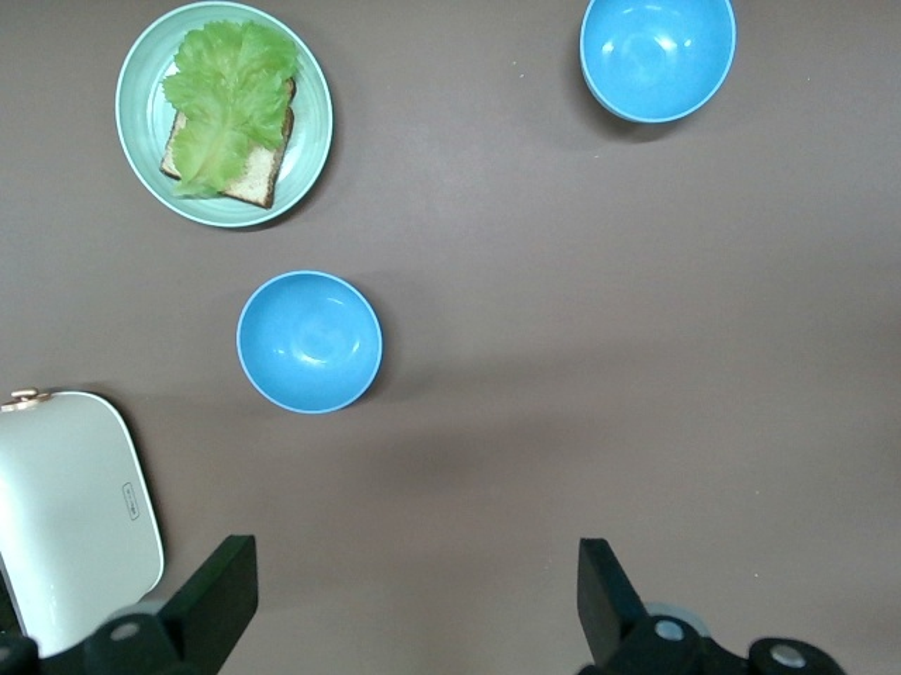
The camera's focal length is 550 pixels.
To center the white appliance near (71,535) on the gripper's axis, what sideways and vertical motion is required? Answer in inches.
12.5 inches left; 5.0 inches down
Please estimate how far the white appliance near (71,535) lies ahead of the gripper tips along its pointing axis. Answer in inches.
About 11.2 inches
